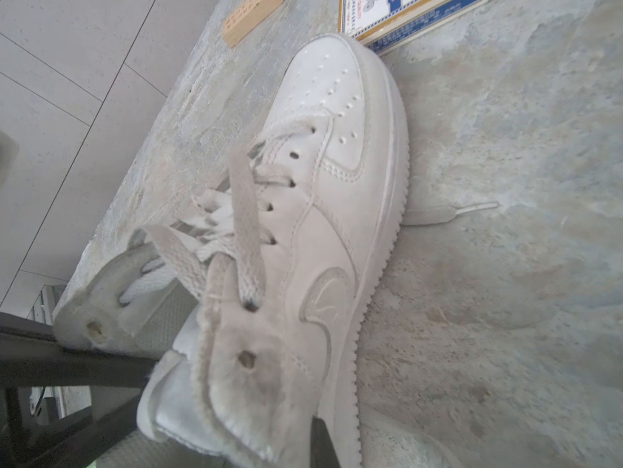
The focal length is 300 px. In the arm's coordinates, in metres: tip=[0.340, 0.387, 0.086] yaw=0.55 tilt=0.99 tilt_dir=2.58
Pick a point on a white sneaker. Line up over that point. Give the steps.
White sneaker: at (295, 238)
Spot straight below the gripper: (379, 420)
Gap right in the picture ~ -0.007 m
Gap up in the picture ~ 0.067 m
Picture right, in the arm's axes = (cos(yaw), sin(yaw)) = (cos(0.55), sin(0.55)) = (0.853, 0.523)
Picture up, in the arm's axes = (-sin(yaw), cos(yaw)) = (-0.523, 0.853)
Move = gap right * picture right + gap up * picture up = -0.007 * (0.853, 0.523) + 0.067 * (-0.523, 0.853) = (-0.041, 0.053) m
Target = tip + move = (0.340, 0.387) + (-0.041, 0.053) = (0.299, 0.440) m
Distance to move = sqrt((-0.041)**2 + 0.053**2) = 0.067 m
Lined up to begin with (within 0.02 m)? 0.067 >= 0.02, so no
